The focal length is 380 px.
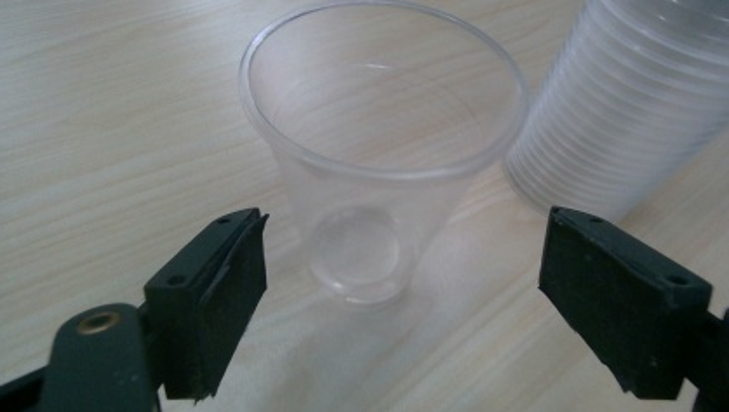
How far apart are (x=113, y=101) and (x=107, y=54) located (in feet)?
0.155

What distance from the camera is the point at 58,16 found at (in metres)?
0.252

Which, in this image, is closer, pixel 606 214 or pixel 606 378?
pixel 606 378

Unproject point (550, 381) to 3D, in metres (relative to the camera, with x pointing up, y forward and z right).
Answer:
(-0.068, 0.144, 0.072)

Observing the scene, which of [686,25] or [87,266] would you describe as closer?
[686,25]

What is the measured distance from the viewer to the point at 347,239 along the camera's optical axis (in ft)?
0.567

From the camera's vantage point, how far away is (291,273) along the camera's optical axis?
16.1cm

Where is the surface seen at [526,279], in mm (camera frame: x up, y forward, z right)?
(-33, 169, 73)

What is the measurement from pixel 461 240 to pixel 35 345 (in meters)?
0.174

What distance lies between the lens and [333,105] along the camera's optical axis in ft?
0.733

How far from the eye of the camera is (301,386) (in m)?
0.136

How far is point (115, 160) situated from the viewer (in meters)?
0.187

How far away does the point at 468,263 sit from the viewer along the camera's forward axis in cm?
17.1

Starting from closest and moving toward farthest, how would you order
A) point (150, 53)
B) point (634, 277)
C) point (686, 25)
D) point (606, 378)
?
point (634, 277)
point (686, 25)
point (606, 378)
point (150, 53)

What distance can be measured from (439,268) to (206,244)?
113 mm

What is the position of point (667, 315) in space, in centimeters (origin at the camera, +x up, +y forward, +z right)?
(-1.8, 6.2, 5.1)

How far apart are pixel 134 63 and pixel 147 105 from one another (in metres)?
0.042

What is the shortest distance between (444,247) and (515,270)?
33mm

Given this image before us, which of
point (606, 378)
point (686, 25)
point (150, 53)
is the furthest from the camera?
point (150, 53)

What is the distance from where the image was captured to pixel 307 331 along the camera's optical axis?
14.8 centimetres

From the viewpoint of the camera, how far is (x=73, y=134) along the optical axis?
195 millimetres

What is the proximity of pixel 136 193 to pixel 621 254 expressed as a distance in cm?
18.9

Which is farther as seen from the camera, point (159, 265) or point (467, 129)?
point (467, 129)
